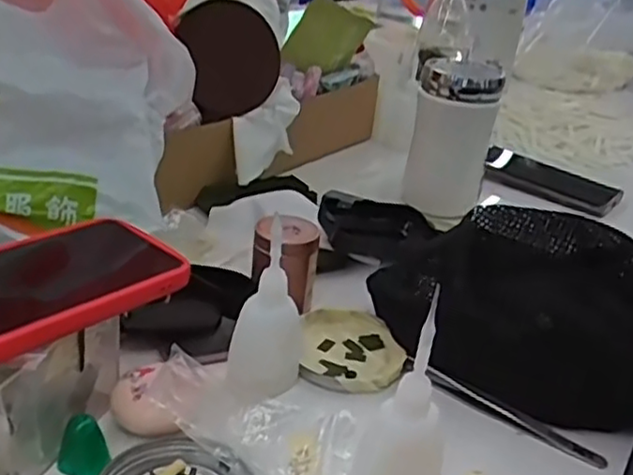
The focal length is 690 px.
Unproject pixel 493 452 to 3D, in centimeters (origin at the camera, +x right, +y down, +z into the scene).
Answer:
(10.3, 12.5, 39.4)

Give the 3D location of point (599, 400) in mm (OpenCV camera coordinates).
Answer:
(168, 97, 404)

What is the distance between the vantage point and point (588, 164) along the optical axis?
877mm

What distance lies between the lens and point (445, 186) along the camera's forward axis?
2.379 feet

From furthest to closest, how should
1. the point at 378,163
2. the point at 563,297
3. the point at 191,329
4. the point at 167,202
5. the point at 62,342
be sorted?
the point at 378,163, the point at 167,202, the point at 191,329, the point at 563,297, the point at 62,342

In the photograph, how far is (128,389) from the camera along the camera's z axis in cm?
37.2

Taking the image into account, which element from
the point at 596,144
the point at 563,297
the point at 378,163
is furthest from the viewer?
the point at 596,144

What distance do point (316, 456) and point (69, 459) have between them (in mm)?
125

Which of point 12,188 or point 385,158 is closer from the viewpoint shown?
point 12,188

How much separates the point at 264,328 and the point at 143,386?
7.4 cm

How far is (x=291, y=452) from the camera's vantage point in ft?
1.217

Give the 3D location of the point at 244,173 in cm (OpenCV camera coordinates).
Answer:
(-6.8, -6.0, 64.6)

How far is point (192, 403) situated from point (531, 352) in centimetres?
20.0

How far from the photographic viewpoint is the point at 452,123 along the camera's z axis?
2.126 feet

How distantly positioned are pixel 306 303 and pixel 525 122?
628 mm

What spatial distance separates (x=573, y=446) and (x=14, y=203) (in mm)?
392

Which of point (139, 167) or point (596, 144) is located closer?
point (139, 167)

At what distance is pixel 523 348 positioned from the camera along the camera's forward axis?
1.339ft

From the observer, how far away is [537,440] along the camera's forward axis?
40.1 centimetres

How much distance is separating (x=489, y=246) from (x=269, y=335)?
159mm

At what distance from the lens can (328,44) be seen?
2.518 ft

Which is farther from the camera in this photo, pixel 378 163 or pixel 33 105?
pixel 378 163

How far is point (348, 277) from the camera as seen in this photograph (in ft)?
1.807
